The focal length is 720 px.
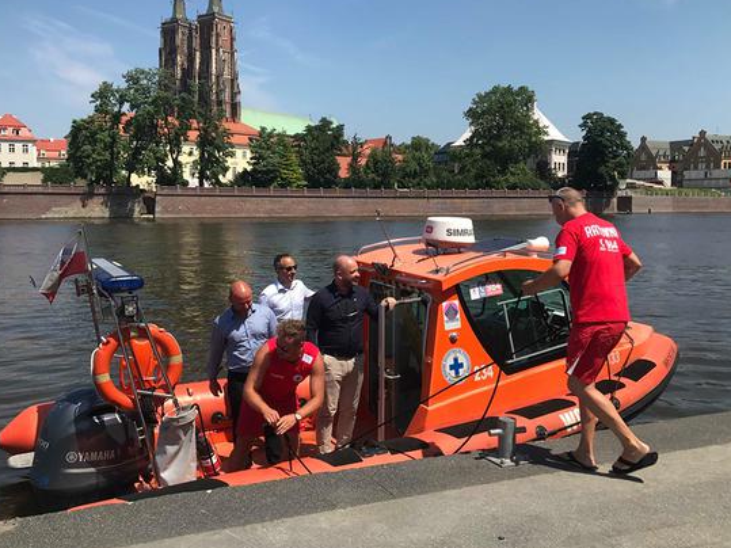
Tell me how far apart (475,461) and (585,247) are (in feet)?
5.34

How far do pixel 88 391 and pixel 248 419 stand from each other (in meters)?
1.45

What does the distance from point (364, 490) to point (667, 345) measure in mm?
5274

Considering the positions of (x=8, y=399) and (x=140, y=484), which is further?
(x=8, y=399)

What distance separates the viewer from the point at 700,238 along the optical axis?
53.8 meters

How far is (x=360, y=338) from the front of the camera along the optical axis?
6.45 m

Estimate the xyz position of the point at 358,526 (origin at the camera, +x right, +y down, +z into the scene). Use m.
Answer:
(-0.04, 1.37, 3.93)

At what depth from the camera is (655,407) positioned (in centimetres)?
1133

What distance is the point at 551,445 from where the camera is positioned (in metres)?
5.37

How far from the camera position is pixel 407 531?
389cm

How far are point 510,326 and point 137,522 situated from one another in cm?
373

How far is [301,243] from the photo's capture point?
1775 inches

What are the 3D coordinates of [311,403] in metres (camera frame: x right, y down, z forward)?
(-0.42, 1.00, 5.55)

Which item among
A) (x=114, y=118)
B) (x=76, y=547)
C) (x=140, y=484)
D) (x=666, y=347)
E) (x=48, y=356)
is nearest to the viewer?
(x=76, y=547)

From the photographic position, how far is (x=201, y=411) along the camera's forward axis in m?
7.19

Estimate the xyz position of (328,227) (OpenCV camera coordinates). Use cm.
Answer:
(-342, -436, 6653)

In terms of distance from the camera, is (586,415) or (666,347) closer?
(586,415)

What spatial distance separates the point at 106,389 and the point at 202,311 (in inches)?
548

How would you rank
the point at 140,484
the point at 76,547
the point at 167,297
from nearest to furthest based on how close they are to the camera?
the point at 76,547, the point at 140,484, the point at 167,297

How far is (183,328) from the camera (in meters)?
16.9

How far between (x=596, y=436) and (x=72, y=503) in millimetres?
4186

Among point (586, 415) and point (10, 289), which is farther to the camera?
point (10, 289)

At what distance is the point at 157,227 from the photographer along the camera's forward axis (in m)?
61.6
